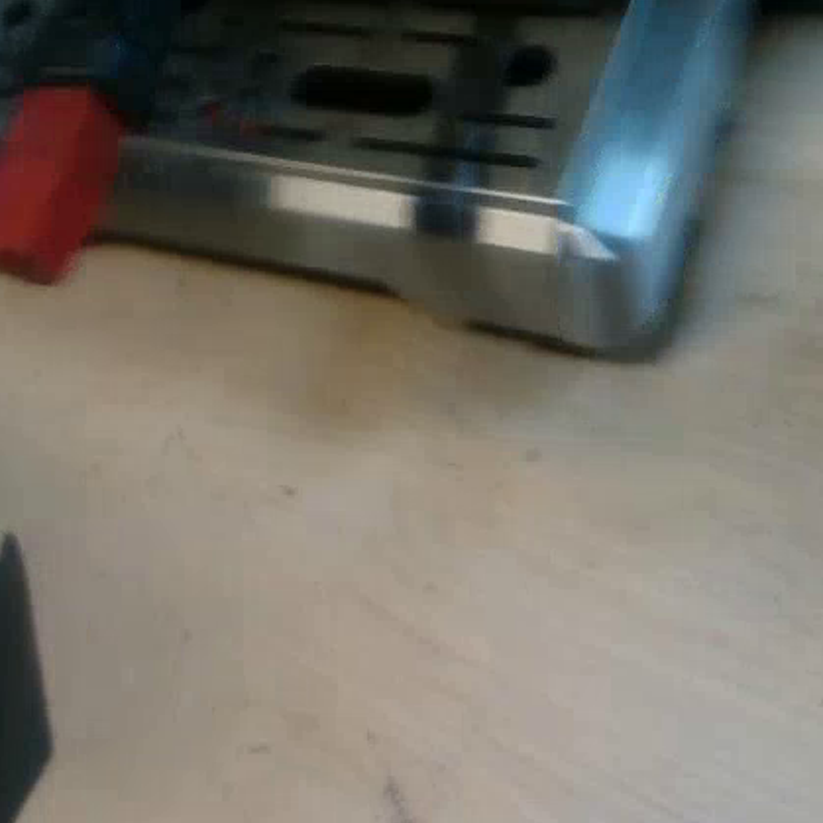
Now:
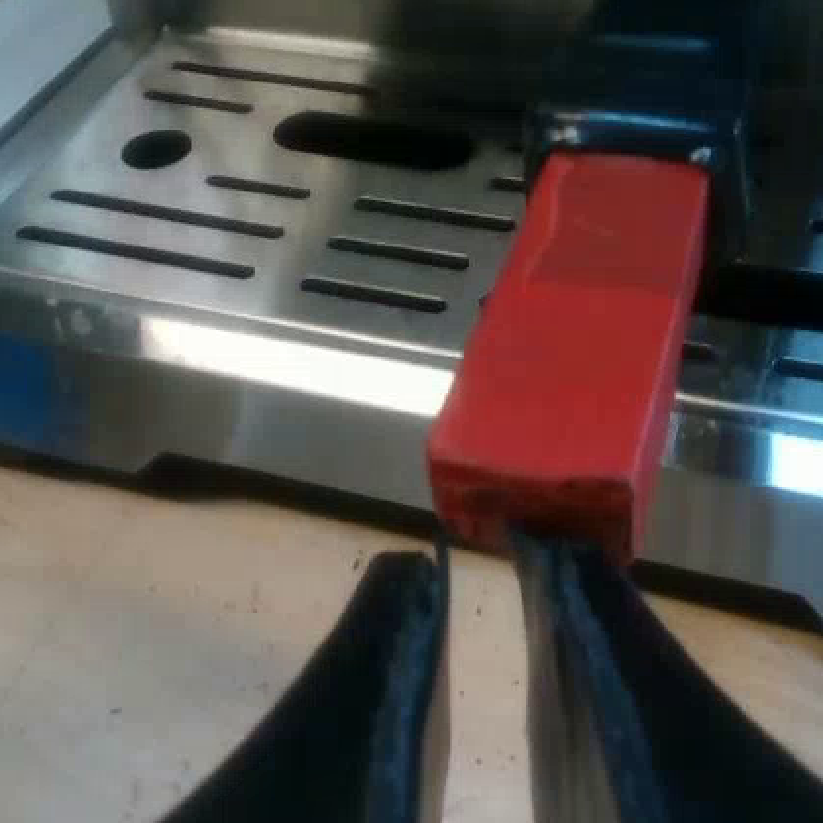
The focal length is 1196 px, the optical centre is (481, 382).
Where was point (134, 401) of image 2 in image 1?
hidden
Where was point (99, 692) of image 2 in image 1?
[28, 364]
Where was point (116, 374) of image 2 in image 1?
hidden
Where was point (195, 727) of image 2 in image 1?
[77, 381]
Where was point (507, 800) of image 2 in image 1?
[236, 412]
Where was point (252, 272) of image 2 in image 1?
hidden
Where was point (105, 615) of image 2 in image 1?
[33, 320]
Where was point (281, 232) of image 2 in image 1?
hidden
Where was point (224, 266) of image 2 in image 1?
hidden
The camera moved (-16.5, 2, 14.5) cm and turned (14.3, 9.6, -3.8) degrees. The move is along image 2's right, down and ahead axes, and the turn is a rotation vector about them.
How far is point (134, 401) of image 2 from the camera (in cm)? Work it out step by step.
Match in image 1: hidden, so can't triangulate
Estimated depth ≈ 28.1 cm
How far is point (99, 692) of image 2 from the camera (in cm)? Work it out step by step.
Match in image 1: (28, 364)
Lens distortion: small
Corrected for the turn = (28, 364) rotated by (-14.3, -9.6, 3.8) degrees = (-244, 639)
Shift in x = -244 − 99 = -343 px
Pixels from centre = -244 − 481 = -725 px
Depth = (focal length × move right − pixels from centre × move ahead) ÷ shift = (1196 × (-16.5) − (-725) × 14.5) ÷ (-343) = (-19734 − (-10512.5)) ÷ (-343) = -9221.5 ÷ (-343) = 26.9 cm
